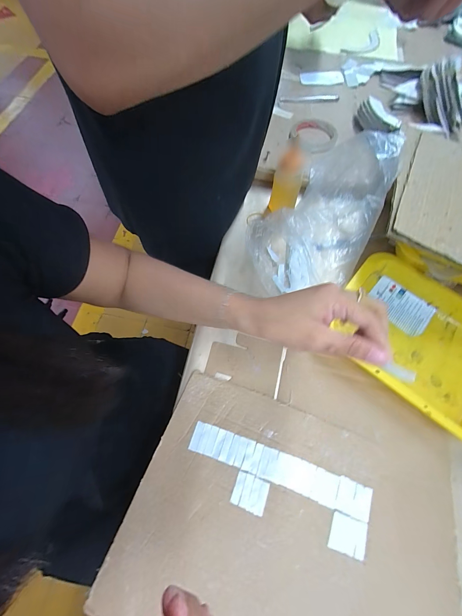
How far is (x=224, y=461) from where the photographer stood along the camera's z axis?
1.184 ft

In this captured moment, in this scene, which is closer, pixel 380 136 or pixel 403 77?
pixel 380 136

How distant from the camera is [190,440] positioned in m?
0.371

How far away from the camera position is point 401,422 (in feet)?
1.248

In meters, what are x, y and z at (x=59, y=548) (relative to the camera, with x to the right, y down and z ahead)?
(-0.242, 0.341, 0.391)

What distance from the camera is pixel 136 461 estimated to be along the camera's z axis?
463 millimetres

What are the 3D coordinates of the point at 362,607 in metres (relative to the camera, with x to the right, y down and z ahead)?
(0.144, 0.328, 0.304)

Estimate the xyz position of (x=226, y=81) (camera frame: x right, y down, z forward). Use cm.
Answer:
(-0.5, -22.9, 28.0)

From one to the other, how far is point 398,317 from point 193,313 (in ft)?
1.138

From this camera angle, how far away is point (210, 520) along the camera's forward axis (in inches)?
13.18

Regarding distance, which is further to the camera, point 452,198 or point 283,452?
point 452,198

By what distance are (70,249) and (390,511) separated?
46.0 centimetres

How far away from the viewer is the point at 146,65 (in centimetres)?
20.7

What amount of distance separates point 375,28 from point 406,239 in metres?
0.862

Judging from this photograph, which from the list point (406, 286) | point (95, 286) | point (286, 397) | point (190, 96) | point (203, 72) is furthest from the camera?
point (406, 286)

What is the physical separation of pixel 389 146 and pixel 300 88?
1.269 feet

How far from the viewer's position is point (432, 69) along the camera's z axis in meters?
0.589

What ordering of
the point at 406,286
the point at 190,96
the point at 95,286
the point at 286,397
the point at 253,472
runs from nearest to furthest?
the point at 190,96 → the point at 95,286 → the point at 253,472 → the point at 286,397 → the point at 406,286

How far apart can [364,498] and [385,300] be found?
11.64 inches

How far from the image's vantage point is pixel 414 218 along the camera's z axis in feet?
1.255

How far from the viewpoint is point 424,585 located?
0.314m

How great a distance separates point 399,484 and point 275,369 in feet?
0.681
